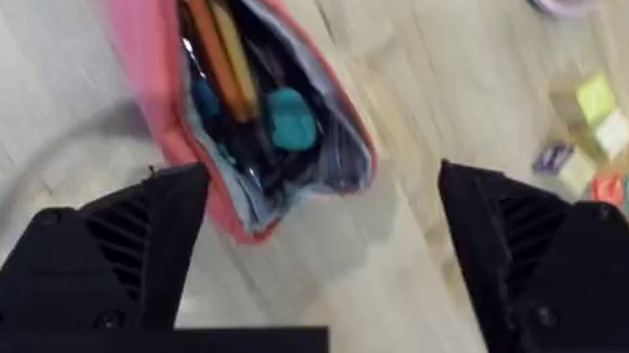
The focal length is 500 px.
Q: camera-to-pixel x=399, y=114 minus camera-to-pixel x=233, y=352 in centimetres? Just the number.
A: 27.7
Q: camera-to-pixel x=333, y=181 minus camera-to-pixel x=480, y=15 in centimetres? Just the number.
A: -6.3
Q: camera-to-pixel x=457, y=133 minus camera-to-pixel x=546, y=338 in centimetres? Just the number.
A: 28.6
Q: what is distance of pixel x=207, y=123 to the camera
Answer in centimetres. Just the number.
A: 29.1
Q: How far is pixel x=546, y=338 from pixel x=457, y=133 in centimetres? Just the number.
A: 30.0
